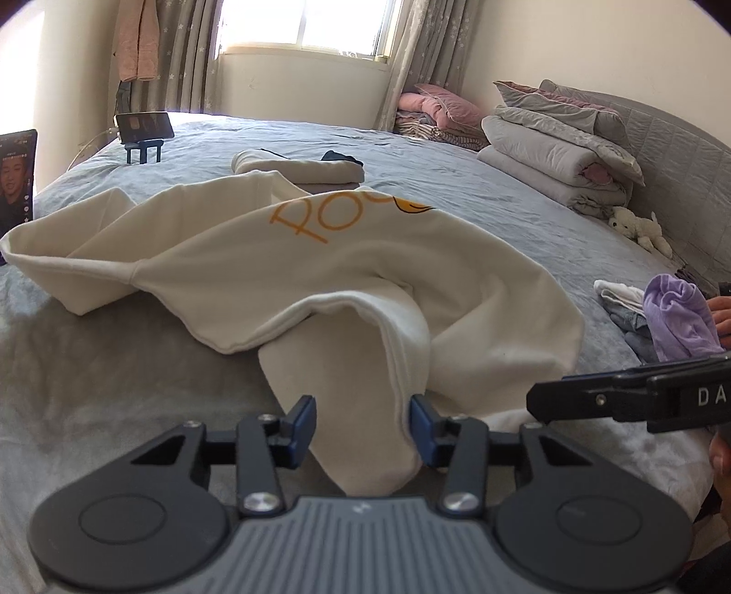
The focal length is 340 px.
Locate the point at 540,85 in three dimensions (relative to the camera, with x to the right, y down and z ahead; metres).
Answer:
(1.118, -1.464, 1.524)

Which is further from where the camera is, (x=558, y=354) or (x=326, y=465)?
(x=558, y=354)

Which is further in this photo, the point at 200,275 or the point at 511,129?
the point at 511,129

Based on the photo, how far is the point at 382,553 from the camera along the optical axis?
47 mm

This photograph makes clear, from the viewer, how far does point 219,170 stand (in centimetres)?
54.5

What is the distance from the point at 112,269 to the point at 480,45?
10.030 feet

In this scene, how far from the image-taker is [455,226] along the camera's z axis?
10.05 inches

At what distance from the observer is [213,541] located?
4.6cm

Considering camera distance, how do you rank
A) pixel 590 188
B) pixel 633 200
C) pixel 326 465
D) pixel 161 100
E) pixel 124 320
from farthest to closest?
pixel 161 100, pixel 633 200, pixel 590 188, pixel 124 320, pixel 326 465

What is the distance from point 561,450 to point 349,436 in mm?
97

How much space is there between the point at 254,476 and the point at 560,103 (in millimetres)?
1587

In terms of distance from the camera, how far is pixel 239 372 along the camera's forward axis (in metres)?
0.201

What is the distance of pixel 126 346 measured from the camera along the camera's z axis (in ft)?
0.635

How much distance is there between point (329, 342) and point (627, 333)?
412 mm

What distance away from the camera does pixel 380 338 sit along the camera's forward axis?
6.48 inches

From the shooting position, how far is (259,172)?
0.833 feet

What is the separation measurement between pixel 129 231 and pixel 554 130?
1437 millimetres

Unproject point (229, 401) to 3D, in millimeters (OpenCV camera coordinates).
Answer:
(-75, 46, 182)

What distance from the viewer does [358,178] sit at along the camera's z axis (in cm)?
47.6

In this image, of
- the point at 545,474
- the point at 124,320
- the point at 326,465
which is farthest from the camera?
the point at 124,320

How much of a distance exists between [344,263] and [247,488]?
0.721ft

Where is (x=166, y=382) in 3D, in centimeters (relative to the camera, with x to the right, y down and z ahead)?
(-11.8, 3.7, 18.1)
